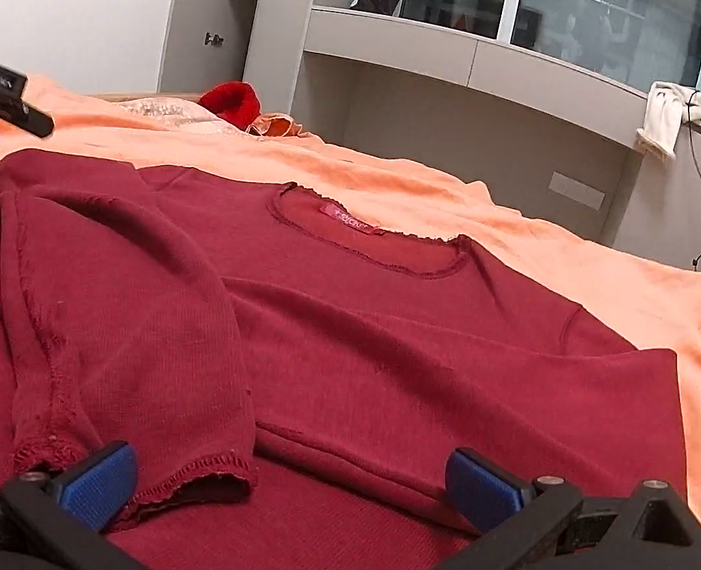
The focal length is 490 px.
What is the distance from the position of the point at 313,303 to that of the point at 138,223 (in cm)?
11.2

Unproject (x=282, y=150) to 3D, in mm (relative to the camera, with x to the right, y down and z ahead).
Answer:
(-83, -173, 604)

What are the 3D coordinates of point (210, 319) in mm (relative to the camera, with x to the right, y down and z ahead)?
(-62, 15, 211)

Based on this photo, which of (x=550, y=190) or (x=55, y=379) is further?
(x=550, y=190)

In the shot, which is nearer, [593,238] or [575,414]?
[575,414]

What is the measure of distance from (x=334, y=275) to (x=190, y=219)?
0.432 feet

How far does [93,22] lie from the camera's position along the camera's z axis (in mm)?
1573

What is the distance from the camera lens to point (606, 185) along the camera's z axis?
1.972m

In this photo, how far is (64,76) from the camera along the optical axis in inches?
62.28

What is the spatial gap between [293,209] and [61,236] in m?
0.219

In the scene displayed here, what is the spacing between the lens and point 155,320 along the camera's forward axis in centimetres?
20.0

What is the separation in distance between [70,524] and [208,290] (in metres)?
0.172

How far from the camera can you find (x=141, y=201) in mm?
368

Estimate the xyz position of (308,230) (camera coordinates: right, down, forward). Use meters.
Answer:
(-0.033, -0.044, 0.390)

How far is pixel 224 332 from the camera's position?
0.206 m

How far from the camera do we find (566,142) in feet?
6.596

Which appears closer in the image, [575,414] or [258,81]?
[575,414]

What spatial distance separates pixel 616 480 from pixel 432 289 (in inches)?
7.87

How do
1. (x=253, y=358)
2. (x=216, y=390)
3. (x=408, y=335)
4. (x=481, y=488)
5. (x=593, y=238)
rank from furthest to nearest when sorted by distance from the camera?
(x=593, y=238) → (x=408, y=335) → (x=253, y=358) → (x=216, y=390) → (x=481, y=488)

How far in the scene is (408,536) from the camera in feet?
0.472

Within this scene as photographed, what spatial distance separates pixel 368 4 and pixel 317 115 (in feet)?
1.938

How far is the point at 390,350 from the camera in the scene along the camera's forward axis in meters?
0.225

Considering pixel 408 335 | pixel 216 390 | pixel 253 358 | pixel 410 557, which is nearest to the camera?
pixel 410 557
